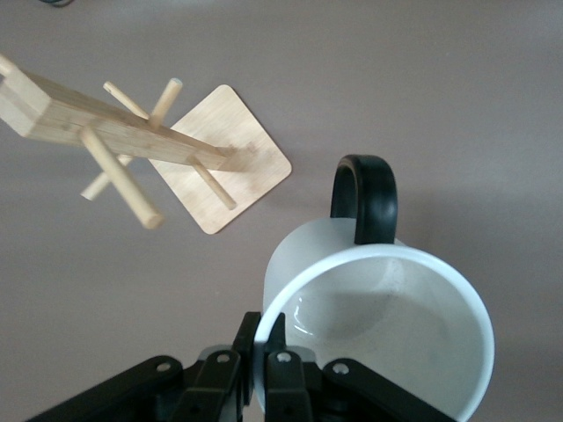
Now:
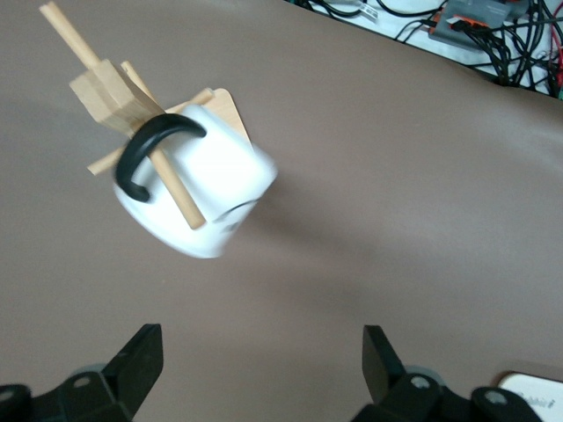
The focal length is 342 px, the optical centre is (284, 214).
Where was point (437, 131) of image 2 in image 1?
[474, 53]
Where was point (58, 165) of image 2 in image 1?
[97, 204]
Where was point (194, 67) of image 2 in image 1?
[191, 72]
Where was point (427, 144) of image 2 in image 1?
[465, 72]
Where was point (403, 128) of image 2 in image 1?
[430, 63]
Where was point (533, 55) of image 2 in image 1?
out of view
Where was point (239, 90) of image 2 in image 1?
[241, 80]
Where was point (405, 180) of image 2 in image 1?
[449, 121]
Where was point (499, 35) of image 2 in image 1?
out of view
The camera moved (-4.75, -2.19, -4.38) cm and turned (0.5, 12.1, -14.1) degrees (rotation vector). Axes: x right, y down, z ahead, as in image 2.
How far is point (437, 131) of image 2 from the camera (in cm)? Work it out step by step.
Same point in image 1: (474, 53)
Lens distortion: small
Corrected for the turn = (474, 53) rotated by (-0.5, -12.1, 14.1) degrees = (417, 109)
Shift in y = 109 − 131 = -22 px
Pixels from centre = 109 − 214 = -105 px
Depth = (focal length × move down − pixels from centre × move ahead) ÷ shift = (342 × (-2.19) − (-105) × (-4.38)) ÷ (-22) = (-748.98 − 459.9) ÷ (-22) = -1208.88 ÷ (-22) = 54.9 cm
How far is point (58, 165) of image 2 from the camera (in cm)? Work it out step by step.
Same point in image 1: (97, 204)
Lens distortion: small
Corrected for the turn = (97, 204) rotated by (-0.5, -12.1, 14.1) degrees = (0, 144)
Shift in x = 0 − 58 = -58 px
Pixels from centre = 0 − 284 = -284 px
Depth = (focal length × move right − pixels from centre × move ahead) ÷ shift = (342 × (-4.75) − (-284) × (-4.38)) ÷ (-58) = (-1624.5 − 1243.92) ÷ (-58) = -2868.42 ÷ (-58) = 49.5 cm
